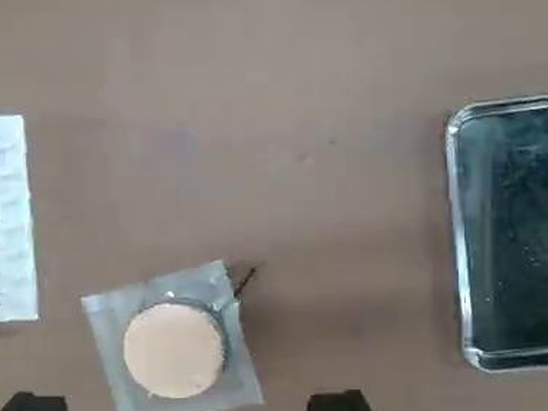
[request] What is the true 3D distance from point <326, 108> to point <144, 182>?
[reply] around 0.198 m
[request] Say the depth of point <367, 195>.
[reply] around 0.568 m
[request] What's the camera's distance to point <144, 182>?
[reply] around 0.571 m
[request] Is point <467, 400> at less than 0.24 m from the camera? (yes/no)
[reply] no
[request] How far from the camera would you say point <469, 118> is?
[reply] around 0.555 m
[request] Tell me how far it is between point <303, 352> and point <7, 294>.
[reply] around 0.324 m
